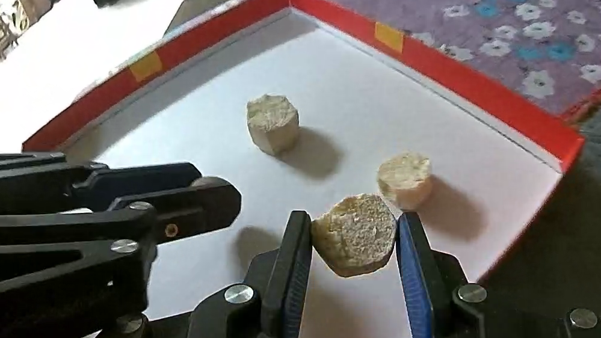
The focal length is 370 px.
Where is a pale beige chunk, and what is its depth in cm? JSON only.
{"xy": [352, 235], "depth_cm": 11.8}
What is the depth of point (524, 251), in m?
0.147
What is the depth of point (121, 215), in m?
0.092
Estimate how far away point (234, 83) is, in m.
0.251
